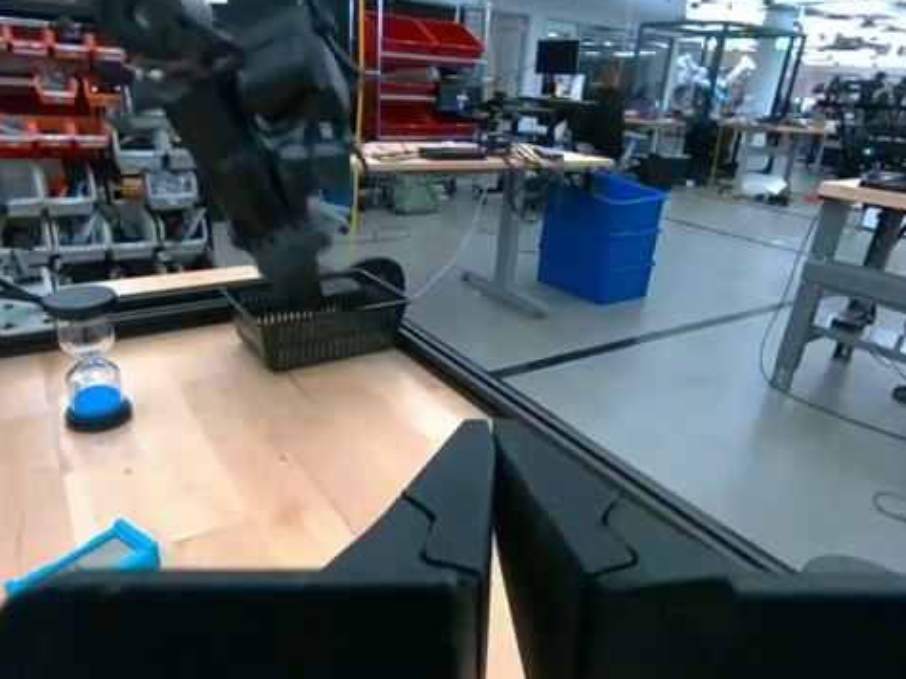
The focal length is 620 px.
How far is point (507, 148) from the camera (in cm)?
280.3
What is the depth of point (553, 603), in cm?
7.0
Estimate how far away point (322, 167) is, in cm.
48.7
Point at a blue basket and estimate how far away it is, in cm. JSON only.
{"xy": [620, 207], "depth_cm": 306.4}
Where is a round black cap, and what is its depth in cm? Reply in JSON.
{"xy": [85, 303], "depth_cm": 42.1}
